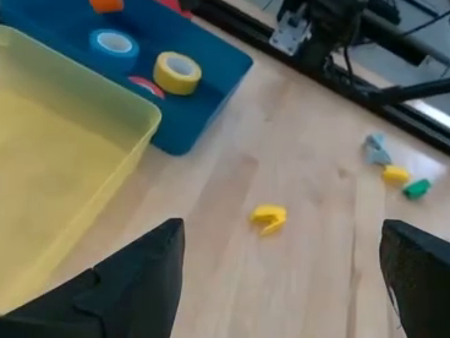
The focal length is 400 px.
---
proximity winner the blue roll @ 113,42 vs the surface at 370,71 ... the blue roll @ 113,42
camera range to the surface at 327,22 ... 66.4cm
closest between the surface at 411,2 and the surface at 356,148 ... the surface at 356,148
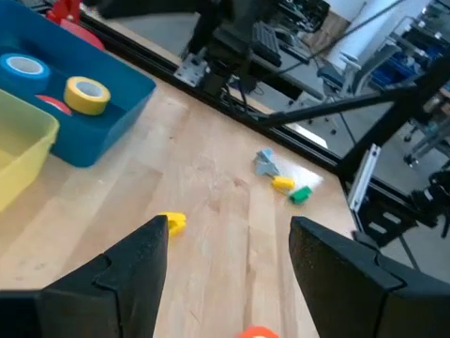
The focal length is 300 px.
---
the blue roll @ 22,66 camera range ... 38.7cm
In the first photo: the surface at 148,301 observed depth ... 7.9cm
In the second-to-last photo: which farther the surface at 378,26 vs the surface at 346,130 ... the surface at 378,26
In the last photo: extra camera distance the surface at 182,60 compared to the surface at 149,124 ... 24.3cm
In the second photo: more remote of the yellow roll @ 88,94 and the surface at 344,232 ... the surface at 344,232
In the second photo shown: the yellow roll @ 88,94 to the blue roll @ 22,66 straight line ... 9.0cm
